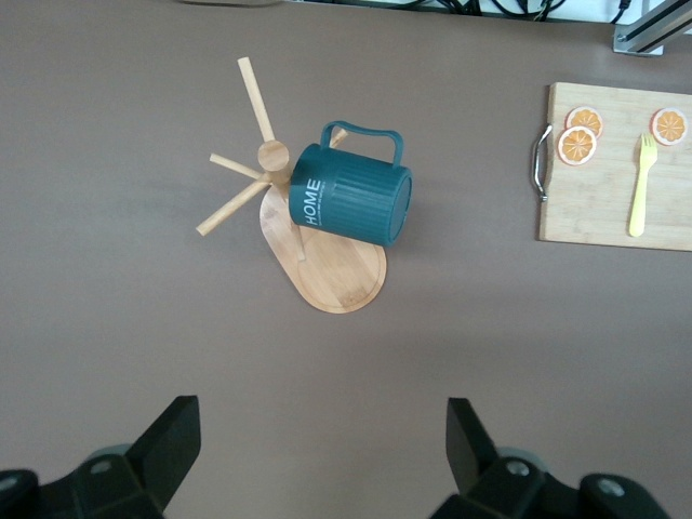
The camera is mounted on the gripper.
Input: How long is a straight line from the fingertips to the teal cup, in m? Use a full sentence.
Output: The teal cup is located 0.236 meters from the end effector's fingertips.
